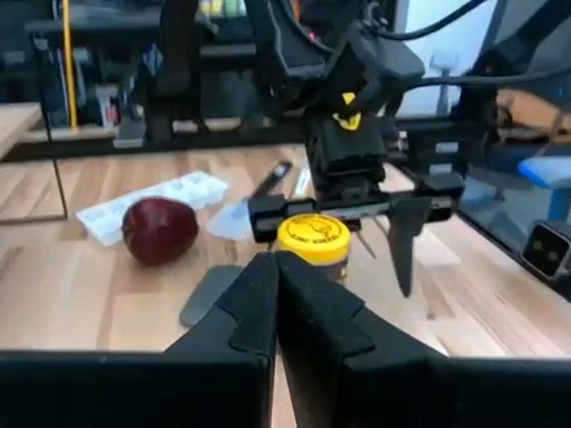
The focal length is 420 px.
**Teleop here, how wide is the red apple so I can set the jaws? Measure in centimeters. Round it. Say it as you would aloud.**
eight centimetres

**what depth is the red apple at
Measure in centimeters. Round it. Say it as you would aloud.**
forty-three centimetres

**Could you estimate how far the jar is from the camera? Measure in centimeters. Round it. Say it as you would aloud.**
thirty centimetres

**What's the straight distance from the jar at <312, 234> over to the red apple at <159, 220>? Measure in centimeters. Round it. Say it as you would aloud.**
eighteen centimetres

